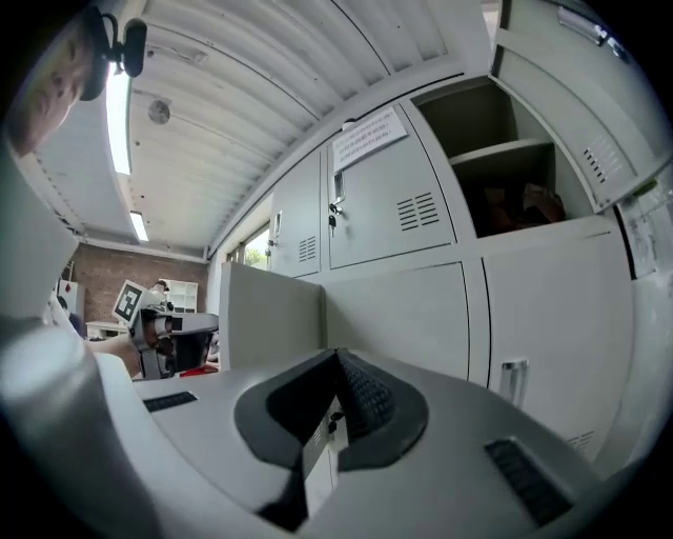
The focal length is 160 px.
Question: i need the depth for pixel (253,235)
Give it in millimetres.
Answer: about 2674 mm

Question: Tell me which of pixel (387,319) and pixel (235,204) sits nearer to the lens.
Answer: pixel (387,319)

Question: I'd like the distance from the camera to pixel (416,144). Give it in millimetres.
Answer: about 267 mm

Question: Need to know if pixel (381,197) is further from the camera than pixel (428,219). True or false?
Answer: true

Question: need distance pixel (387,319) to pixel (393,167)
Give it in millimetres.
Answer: about 310 mm

